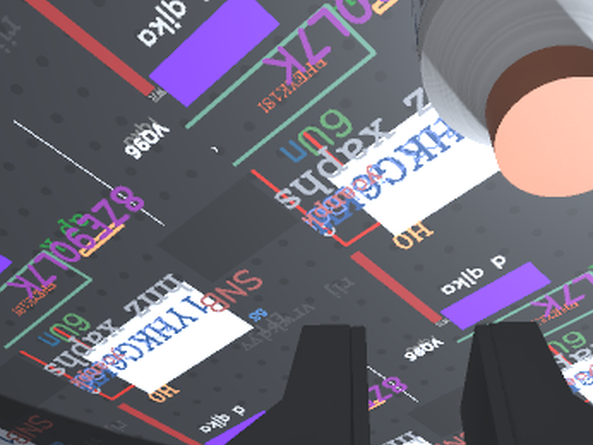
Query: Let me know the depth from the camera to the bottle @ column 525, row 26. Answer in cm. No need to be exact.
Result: 14
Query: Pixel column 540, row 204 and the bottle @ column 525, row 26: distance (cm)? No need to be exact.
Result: 17
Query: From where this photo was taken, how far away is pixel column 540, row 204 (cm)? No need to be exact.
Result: 30
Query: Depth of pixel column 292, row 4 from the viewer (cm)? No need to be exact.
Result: 24
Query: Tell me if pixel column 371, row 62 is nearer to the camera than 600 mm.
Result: yes
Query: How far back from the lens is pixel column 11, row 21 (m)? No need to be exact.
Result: 0.26
